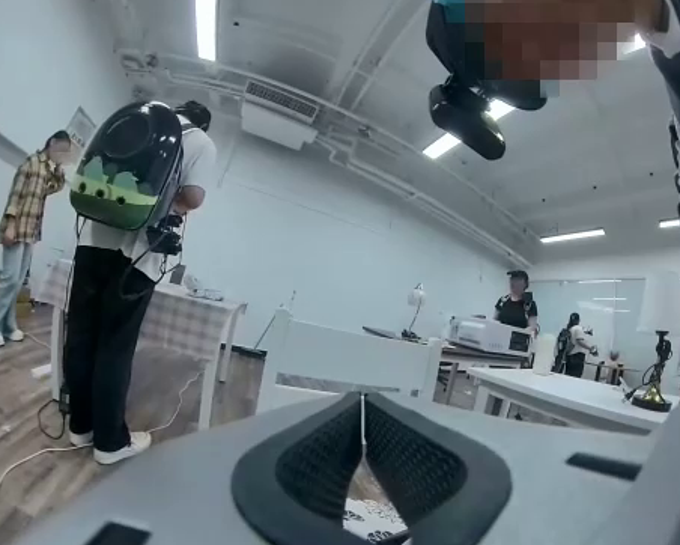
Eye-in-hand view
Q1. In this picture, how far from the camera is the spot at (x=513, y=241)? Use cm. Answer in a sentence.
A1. The range from the camera to the spot at (x=513, y=241) is 466.2 cm.

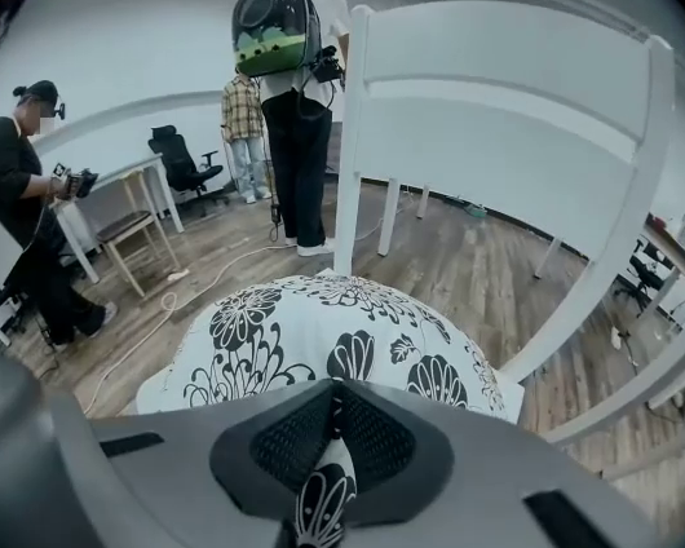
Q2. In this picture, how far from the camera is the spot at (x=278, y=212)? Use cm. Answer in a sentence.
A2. The range from the camera to the spot at (x=278, y=212) is 113.0 cm.

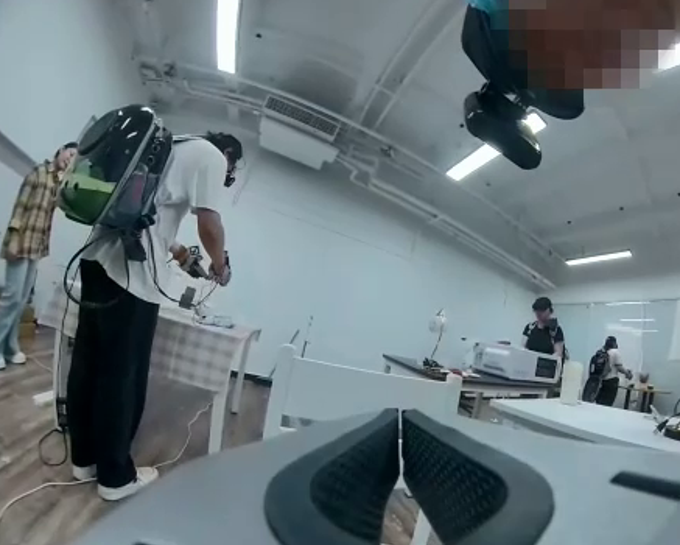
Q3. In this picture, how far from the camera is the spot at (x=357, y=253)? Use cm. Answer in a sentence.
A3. The range from the camera to the spot at (x=357, y=253) is 336.4 cm.

